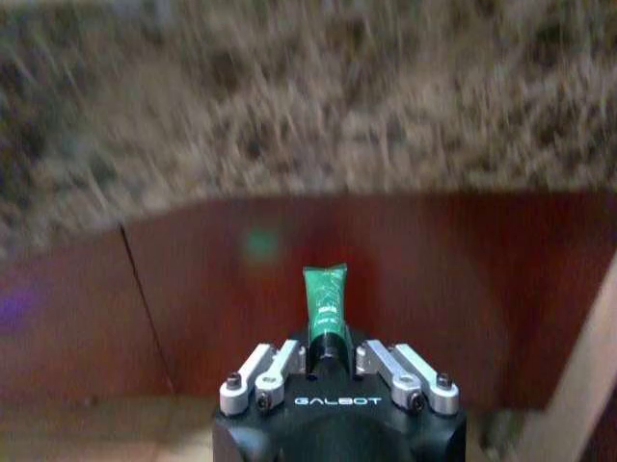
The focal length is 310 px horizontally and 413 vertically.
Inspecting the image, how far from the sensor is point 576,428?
57.4 centimetres

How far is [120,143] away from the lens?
0.469 metres

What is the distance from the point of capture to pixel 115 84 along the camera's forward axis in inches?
17.26

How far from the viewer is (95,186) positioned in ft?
1.625

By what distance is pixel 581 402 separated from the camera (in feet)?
1.836

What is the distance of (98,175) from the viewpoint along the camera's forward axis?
0.488 metres

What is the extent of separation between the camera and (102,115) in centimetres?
45.4

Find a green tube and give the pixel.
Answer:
(326, 303)

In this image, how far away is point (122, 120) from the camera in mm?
457

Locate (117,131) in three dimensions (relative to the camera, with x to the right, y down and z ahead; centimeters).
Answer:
(-29.0, -11.9, 46.2)
